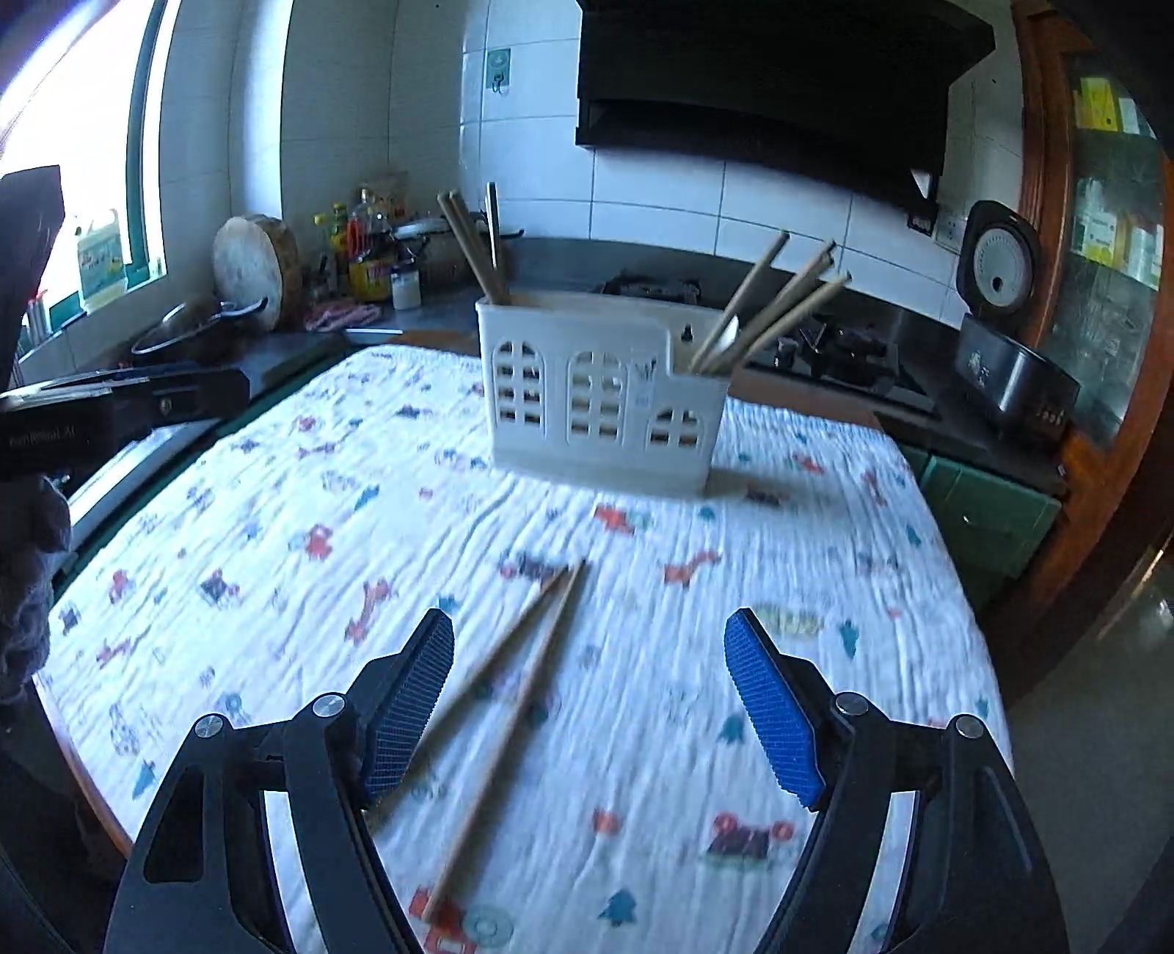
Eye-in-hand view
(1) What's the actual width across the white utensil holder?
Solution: About 0.187 m
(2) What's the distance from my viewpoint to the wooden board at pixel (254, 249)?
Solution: About 0.657 m
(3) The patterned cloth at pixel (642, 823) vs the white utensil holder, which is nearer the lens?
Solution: The patterned cloth
